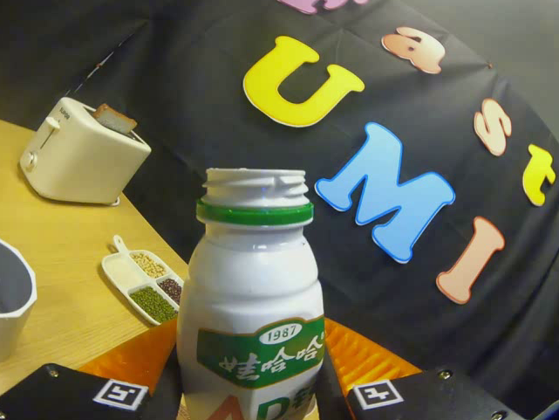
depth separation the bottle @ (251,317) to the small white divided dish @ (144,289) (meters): 0.259
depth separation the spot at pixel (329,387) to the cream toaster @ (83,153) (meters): 0.275
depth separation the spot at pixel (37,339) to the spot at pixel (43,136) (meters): 0.172
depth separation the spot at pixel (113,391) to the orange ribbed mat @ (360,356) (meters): 0.040
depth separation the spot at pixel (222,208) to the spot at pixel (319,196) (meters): 0.612
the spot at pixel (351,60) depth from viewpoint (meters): 0.694
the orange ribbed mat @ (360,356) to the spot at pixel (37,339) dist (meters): 0.259
